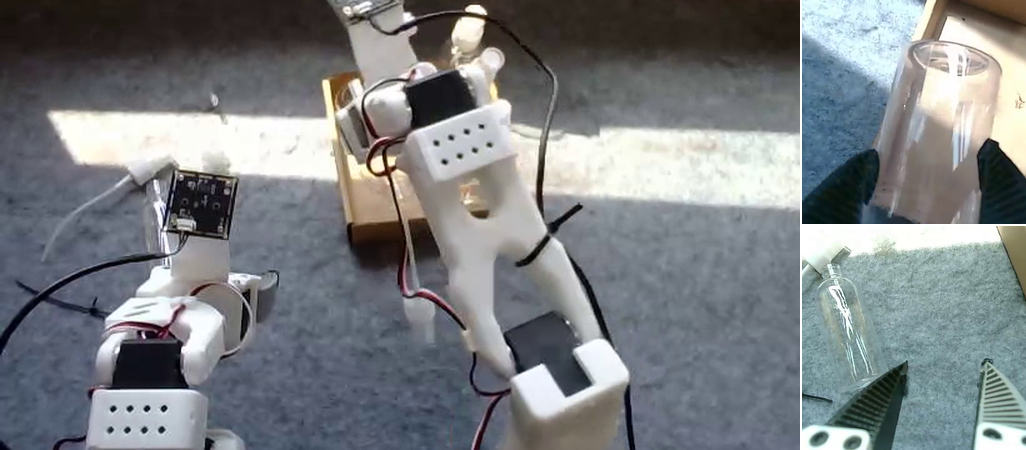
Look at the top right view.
- The surface at (988, 184) is how far from the camera? I need it in cm.
- About 10.7 centimetres from the camera.
- Does the surface at (1025, 163) appear deeper in the image than the surface at (805, 213)?
- yes
- Camera distance of the surface at (1007, 88)? I need it in cm.
- Estimated at 23.8 centimetres.
- Who is nearer to the camera, the surface at (1007, 144) or the surface at (845, 203)?
- Closer: the surface at (845, 203)
- Could you estimate how far the surface at (876, 31) is from the camera? I need it in cm.
- The surface at (876, 31) sits about 24.5 centimetres away.
- how far is it the surface at (988, 184) to the surface at (876, 31)
I need it in cm.
- 16.8 centimetres
